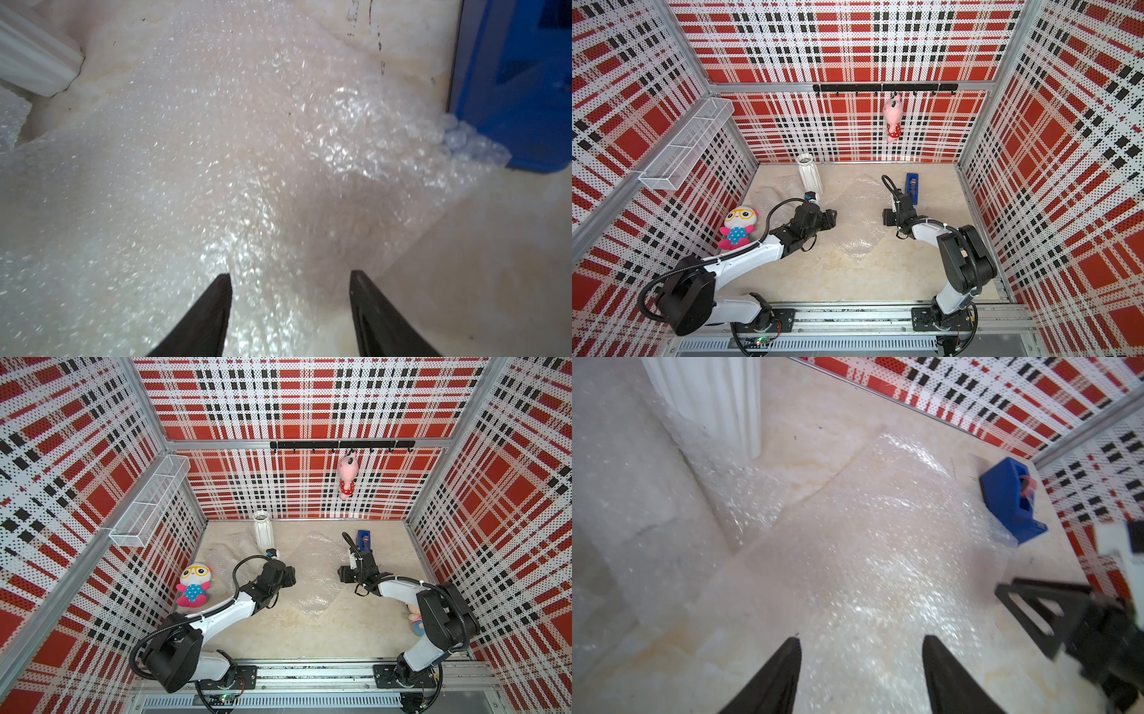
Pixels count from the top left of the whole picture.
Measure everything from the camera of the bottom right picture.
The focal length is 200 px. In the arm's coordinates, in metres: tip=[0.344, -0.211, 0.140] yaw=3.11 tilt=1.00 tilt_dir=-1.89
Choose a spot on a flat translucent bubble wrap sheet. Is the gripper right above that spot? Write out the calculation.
Flat translucent bubble wrap sheet: pixel (881, 558)
Where the gripper would land: (808, 644)
Gap right in the image ~ 0.084 m
Gap up in the image ~ 0.096 m
Image right, in the arm's axes = (cos(yaw), sin(yaw)) = (cos(3.11), sin(3.11)) = (-1.000, 0.032)
Image up, in the arm's axes = (-sin(yaw), cos(yaw)) = (-0.032, -1.000)
Move = gap right * image right + gap up * image up = 0.084 * (-1.000, 0.032) + 0.096 * (-0.032, -1.000) = (-0.087, -0.093) m
Goal = tip + move = (0.344, -0.211) + (-0.087, -0.093) = (0.257, -0.304) m
Distance to move = sqrt((-0.087)**2 + (-0.093)**2) = 0.127 m
Lined up (within 0.02 m)? 0.127 >= 0.02, so no
